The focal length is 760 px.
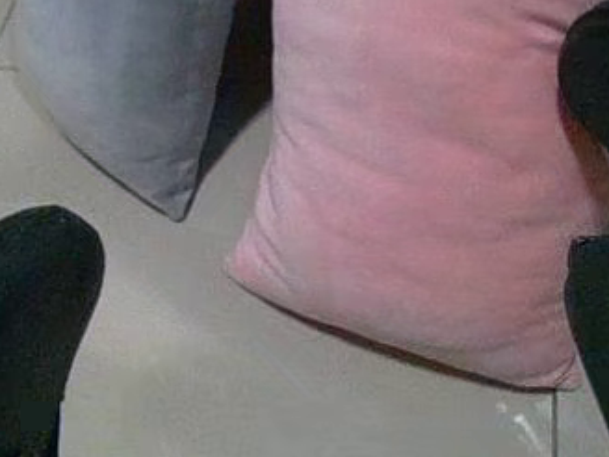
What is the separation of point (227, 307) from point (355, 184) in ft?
0.597

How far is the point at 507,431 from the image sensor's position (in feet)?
1.940

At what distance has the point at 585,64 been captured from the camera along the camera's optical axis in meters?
0.393

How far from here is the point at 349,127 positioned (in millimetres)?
495

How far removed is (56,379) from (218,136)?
24.59 inches

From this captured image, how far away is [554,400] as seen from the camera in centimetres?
60.6

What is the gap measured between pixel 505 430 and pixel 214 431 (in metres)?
0.223

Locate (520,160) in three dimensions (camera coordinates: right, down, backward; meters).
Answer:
(0.127, -0.040, -0.451)

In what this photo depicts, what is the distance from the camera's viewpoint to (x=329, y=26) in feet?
1.550

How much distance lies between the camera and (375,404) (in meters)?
0.601

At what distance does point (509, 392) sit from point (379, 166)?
235 millimetres

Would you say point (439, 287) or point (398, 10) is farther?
point (439, 287)

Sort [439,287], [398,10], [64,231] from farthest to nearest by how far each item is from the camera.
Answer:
[439,287], [398,10], [64,231]

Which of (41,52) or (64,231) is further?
(41,52)

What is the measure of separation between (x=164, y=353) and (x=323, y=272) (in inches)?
6.04

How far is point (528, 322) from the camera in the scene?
21.40 inches

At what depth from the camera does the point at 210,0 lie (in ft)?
1.788

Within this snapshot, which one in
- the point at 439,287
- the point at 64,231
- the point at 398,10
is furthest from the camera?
the point at 439,287

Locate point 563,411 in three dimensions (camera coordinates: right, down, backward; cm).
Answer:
(19.9, 14.1, -60.1)

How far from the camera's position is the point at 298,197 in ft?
1.833

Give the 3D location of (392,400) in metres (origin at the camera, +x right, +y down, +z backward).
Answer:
(0.068, 0.133, -0.601)

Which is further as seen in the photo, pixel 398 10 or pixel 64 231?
pixel 398 10

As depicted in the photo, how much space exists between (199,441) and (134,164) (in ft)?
0.787
